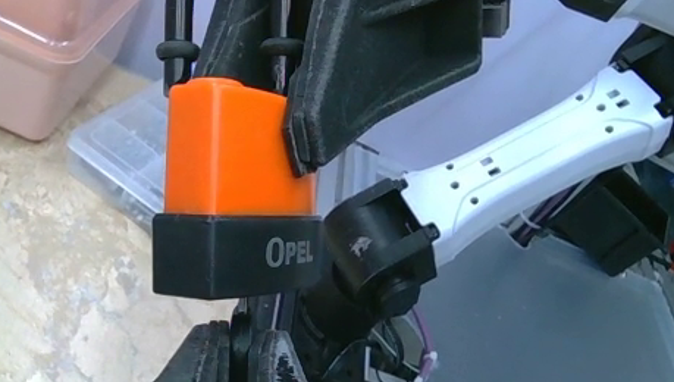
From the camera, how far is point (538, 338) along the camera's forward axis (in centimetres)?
71.2

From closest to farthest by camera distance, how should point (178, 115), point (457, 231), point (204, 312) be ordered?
1. point (178, 115)
2. point (457, 231)
3. point (204, 312)

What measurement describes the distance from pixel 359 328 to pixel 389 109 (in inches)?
14.46

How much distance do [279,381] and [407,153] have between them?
2.324 ft

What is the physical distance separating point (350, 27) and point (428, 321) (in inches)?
21.12

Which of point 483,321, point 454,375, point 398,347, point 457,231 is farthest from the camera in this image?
point 483,321

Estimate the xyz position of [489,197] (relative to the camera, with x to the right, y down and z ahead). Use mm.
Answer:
(107, 6, 461)

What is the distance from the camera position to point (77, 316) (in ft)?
1.49

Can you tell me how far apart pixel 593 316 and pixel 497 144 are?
0.42 m

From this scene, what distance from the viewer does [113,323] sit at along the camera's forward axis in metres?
0.47

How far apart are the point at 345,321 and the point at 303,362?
0.191ft

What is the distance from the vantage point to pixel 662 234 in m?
0.86

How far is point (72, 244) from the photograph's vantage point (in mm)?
498

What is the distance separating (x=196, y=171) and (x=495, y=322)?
0.62 metres

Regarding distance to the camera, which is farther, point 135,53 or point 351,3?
point 135,53

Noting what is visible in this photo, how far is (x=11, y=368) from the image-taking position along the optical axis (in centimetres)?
40.3

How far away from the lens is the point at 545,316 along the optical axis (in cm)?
75.0

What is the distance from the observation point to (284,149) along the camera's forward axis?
130mm

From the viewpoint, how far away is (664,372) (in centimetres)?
79.0

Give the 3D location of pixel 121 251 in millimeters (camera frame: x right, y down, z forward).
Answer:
(-183, 51, 517)

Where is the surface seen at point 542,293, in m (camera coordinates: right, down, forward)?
(0.247, 0.125, 0.781)

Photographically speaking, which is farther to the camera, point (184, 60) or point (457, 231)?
point (457, 231)

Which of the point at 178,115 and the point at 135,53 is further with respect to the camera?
the point at 135,53
